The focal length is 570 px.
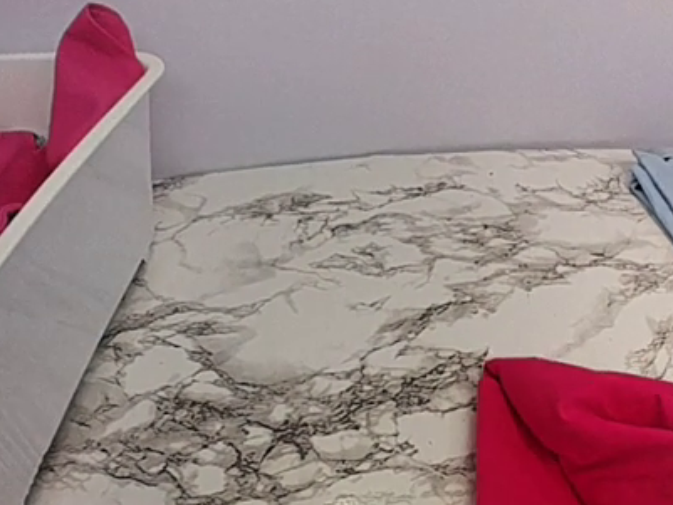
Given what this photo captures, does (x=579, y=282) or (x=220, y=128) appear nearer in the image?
(x=579, y=282)

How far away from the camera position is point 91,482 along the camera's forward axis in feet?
1.06

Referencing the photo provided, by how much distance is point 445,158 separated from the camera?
0.62 m

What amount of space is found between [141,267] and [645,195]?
1.759ft

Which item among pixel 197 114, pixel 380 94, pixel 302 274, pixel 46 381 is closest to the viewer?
pixel 46 381

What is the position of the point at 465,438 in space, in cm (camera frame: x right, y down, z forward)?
(8.5, 12.5, 35.9)

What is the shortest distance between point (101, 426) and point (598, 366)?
1.229ft

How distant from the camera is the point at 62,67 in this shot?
13.90 inches

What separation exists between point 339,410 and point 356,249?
6.57 inches

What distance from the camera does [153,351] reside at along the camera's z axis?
0.41m

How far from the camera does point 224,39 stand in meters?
0.50

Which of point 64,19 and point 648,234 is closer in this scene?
point 64,19

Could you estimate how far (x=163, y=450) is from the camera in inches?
13.61

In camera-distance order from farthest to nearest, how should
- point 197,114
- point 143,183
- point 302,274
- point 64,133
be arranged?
point 197,114, point 302,274, point 143,183, point 64,133

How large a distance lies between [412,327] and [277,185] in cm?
21.9

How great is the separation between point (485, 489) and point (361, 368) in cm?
12.6

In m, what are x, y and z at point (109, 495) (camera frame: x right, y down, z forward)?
(-0.148, 0.149, 0.318)

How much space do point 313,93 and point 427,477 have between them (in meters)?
0.38

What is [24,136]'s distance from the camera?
379 millimetres

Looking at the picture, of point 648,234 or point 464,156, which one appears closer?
point 648,234

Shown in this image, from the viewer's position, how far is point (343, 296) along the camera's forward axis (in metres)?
0.46

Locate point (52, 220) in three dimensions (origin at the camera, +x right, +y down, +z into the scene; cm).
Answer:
(-15.5, -1.9, 28.5)

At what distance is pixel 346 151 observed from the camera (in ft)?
2.00
